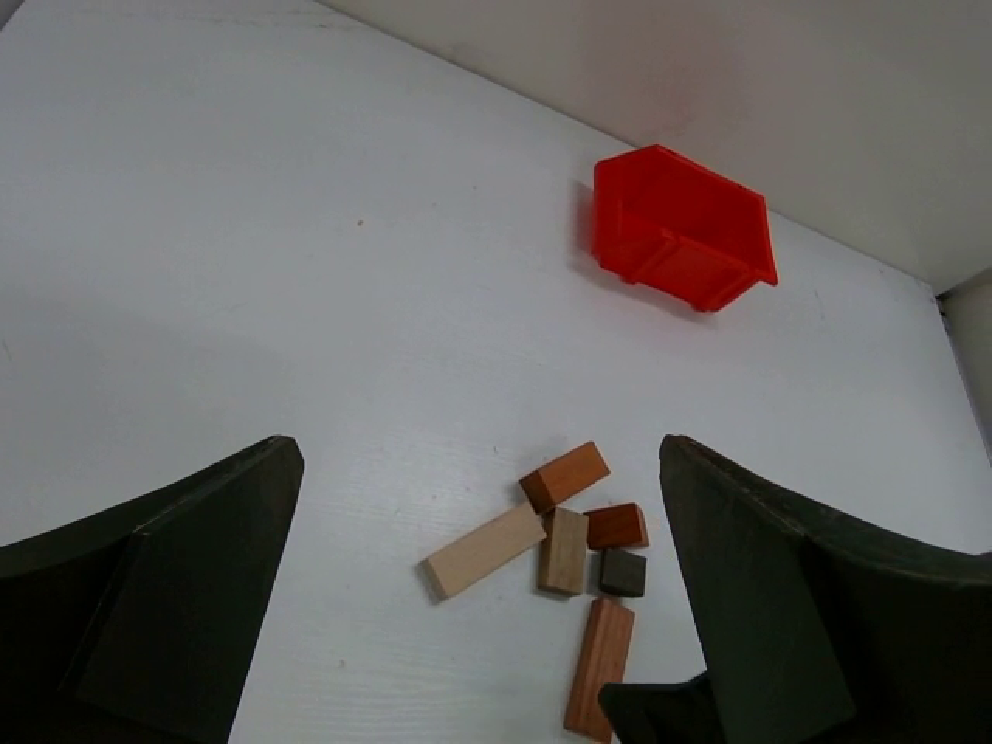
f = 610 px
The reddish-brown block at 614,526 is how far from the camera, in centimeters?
around 46.5 centimeters
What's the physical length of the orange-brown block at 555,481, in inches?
around 2.5 inches
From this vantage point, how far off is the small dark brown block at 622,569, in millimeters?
around 451 millimeters
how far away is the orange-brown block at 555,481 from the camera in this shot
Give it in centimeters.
around 44.5 centimeters
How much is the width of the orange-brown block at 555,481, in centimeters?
around 2.8 centimeters
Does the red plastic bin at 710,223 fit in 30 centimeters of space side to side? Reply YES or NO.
YES
